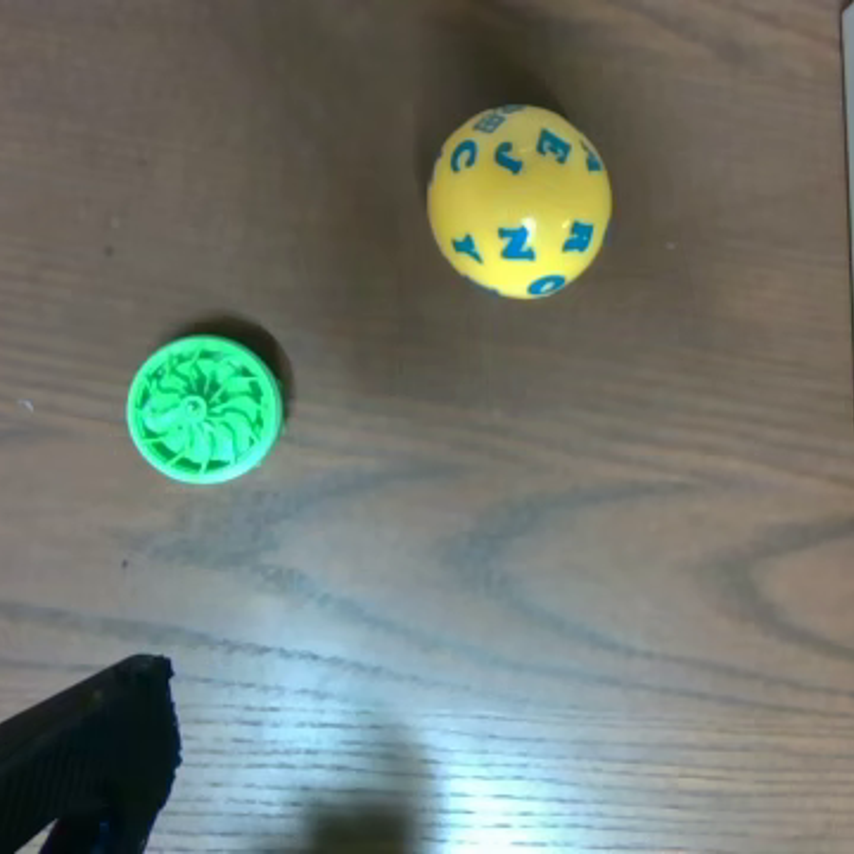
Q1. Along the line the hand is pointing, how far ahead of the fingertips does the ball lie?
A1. 185 mm

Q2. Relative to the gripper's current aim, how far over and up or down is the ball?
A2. left: 4 mm / up: 32 mm

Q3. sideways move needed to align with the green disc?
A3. left: 114 mm

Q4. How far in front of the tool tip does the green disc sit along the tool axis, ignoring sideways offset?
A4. 172 mm

